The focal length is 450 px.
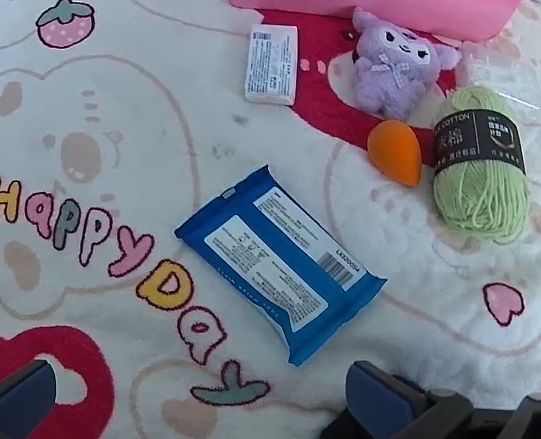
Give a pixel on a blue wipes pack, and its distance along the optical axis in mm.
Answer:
(279,265), 298 mm

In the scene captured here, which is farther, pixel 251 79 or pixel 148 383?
pixel 251 79

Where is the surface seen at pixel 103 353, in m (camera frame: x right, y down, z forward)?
(-0.110, 0.089, 0.278)

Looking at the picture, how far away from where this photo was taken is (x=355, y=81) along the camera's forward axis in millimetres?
373

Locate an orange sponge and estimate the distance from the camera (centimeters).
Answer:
[397,151], 33.4 centimeters

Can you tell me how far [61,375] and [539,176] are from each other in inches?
16.99

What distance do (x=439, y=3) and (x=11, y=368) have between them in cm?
47.9

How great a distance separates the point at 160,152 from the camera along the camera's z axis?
0.344 metres

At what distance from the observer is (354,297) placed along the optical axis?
0.289 metres

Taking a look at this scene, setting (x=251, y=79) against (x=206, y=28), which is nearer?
(x=251, y=79)

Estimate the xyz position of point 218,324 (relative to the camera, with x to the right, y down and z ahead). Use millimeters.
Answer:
(-34, 69, 291)

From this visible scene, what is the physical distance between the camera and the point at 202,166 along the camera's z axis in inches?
13.48

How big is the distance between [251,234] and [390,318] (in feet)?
0.370

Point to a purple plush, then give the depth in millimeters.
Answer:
(400, 63), 362 millimeters

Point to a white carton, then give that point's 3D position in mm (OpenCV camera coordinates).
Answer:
(272, 63), at (5, -131, 368)

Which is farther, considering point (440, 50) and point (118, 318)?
point (440, 50)

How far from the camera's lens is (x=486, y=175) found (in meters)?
0.295

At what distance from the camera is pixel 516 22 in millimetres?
450

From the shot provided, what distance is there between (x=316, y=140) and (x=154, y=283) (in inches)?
6.70

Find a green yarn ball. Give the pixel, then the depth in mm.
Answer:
(481, 168), 298 mm

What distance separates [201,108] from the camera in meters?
0.365

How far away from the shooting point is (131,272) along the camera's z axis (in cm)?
30.0
